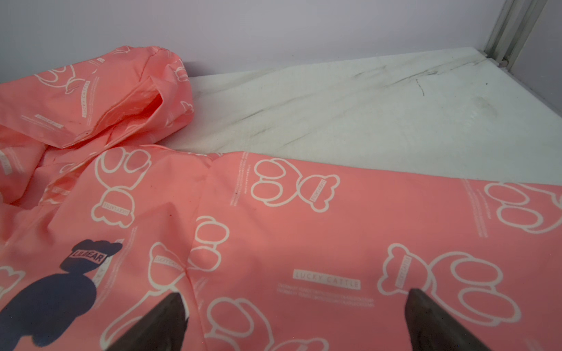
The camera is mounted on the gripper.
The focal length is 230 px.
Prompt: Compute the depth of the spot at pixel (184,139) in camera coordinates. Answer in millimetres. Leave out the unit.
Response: 272

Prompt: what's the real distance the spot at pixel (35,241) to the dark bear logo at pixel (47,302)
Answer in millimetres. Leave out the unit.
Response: 60

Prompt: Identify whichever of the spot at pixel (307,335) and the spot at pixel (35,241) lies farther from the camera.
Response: spot at pixel (35,241)

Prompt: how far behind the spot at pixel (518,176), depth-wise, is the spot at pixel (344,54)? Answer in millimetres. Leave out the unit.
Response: 193

